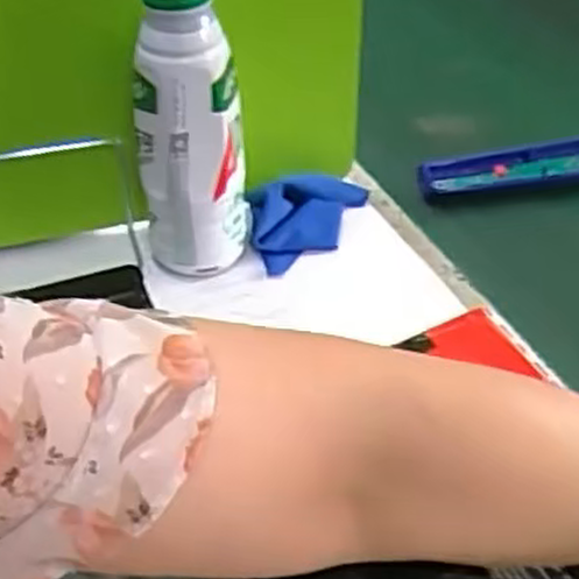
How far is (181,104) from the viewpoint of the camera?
1.717 feet

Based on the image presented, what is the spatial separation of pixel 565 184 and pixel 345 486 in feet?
1.397

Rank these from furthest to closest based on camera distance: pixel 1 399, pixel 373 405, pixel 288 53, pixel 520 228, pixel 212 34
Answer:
pixel 520 228, pixel 288 53, pixel 212 34, pixel 373 405, pixel 1 399

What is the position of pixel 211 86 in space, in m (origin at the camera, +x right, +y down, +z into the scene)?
(-0.045, -0.116, 0.520)

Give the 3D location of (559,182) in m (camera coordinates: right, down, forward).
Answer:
(0.198, -0.079, 0.684)

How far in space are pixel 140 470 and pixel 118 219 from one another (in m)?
0.378

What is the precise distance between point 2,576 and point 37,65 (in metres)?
0.404

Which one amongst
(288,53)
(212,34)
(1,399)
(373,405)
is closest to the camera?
(1,399)

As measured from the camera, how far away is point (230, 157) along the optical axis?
1.827 feet

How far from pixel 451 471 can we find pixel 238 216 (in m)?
0.297

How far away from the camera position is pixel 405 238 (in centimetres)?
64.3

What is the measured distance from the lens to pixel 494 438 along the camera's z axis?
0.336 meters

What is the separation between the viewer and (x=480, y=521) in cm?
34.1

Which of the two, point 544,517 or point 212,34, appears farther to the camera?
point 212,34

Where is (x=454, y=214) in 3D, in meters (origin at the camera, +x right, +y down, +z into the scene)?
(0.119, -0.054, 0.667)

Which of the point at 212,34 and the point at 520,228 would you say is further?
the point at 520,228

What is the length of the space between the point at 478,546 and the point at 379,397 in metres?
0.071

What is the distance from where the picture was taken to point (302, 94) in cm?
62.1

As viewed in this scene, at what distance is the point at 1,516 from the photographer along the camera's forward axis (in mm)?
272

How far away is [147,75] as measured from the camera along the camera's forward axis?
0.519 metres

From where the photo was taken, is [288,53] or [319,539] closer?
[319,539]

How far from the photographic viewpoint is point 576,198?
67.6cm

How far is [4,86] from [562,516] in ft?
1.507
